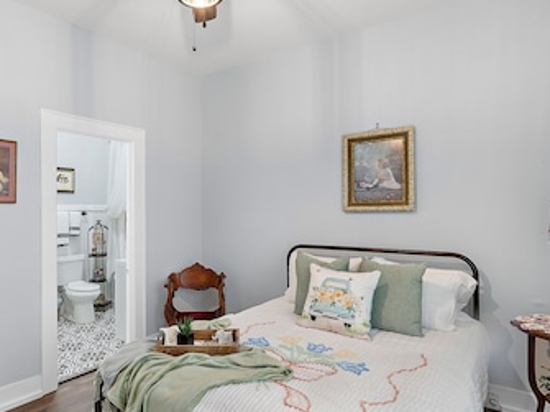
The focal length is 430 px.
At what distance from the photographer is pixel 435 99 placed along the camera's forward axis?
3388 mm

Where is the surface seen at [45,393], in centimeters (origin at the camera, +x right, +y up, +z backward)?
(-178, -144, -317)

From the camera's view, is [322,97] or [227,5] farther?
[322,97]

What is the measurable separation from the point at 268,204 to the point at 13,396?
261 centimetres

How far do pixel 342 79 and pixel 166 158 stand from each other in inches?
72.9

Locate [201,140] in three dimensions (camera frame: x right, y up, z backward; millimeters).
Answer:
(-842, 734, -4664)

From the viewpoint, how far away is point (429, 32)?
134 inches

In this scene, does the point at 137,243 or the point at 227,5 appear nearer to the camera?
the point at 227,5

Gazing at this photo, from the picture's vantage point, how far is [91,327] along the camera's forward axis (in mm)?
4960

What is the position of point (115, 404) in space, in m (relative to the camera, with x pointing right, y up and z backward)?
(-0.75, -0.93, -1.96)

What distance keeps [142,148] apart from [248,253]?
1.48 m

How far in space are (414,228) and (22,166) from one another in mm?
3028

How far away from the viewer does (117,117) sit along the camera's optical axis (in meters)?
3.72

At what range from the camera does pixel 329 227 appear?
3877mm

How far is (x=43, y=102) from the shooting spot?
3.12 metres

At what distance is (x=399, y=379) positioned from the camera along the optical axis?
79.5 inches

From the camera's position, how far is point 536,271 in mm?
3084

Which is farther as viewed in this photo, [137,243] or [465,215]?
[137,243]

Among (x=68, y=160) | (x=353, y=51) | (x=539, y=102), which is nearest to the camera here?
(x=539, y=102)

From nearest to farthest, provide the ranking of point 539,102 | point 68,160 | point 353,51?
point 539,102 < point 353,51 < point 68,160

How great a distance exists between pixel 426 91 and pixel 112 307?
15.9 ft

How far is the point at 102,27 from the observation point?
11.1 feet

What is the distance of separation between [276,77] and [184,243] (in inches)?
76.0
